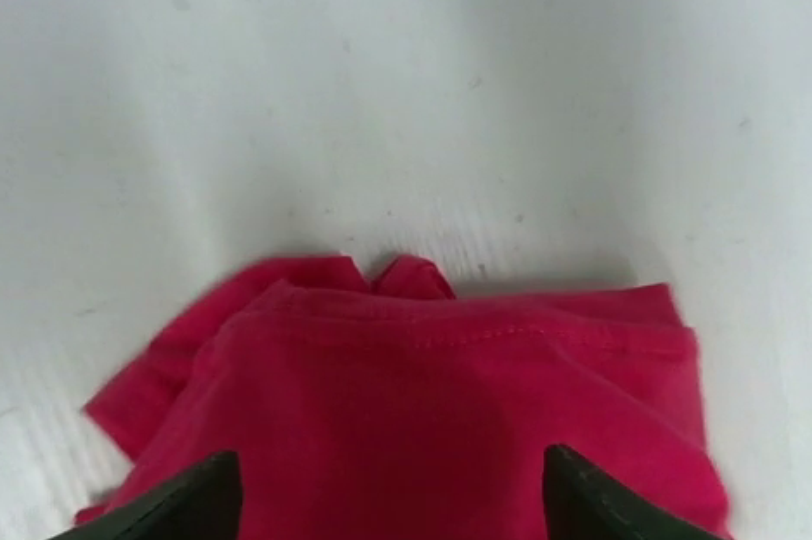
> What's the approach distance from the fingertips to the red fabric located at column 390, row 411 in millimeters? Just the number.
23
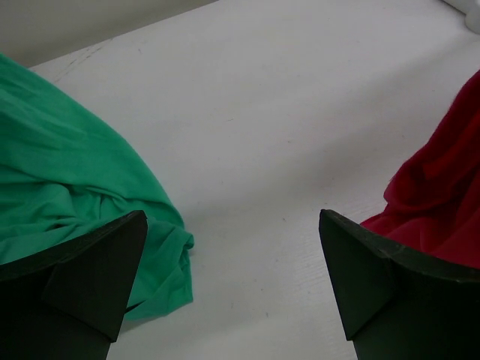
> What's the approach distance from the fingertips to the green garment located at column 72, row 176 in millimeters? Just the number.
135
